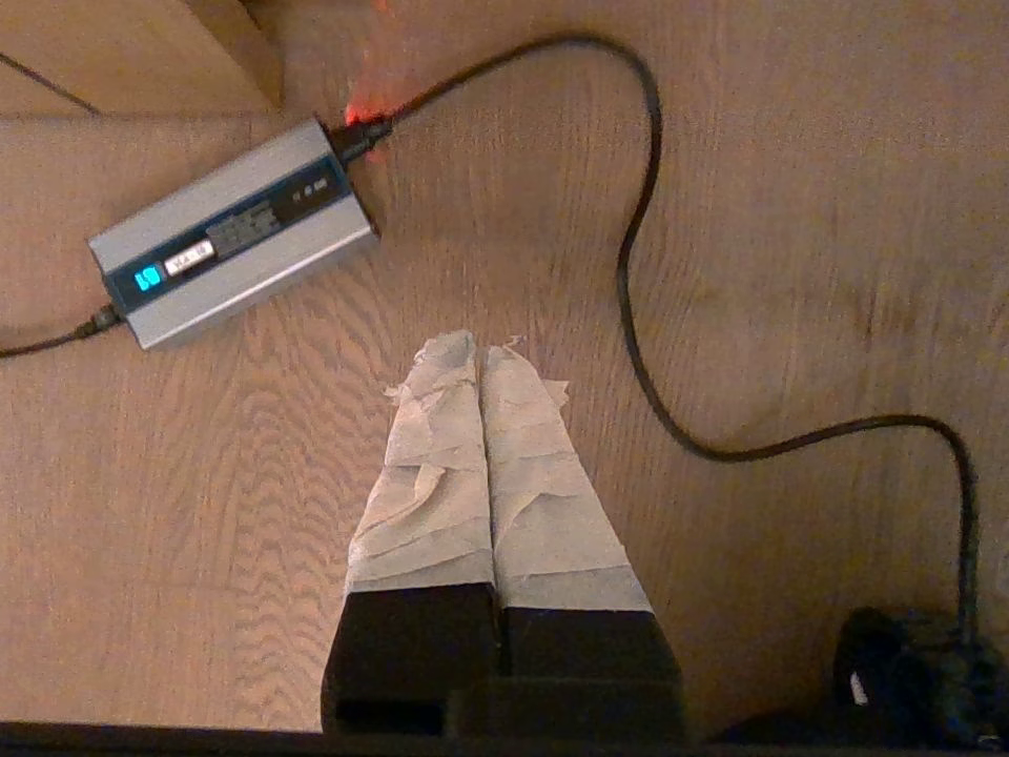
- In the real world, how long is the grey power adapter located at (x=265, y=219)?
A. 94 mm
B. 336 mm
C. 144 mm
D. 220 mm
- D
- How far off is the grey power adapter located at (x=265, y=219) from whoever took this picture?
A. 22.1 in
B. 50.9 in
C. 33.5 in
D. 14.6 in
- A
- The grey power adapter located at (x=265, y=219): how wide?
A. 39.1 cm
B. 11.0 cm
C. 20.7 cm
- B
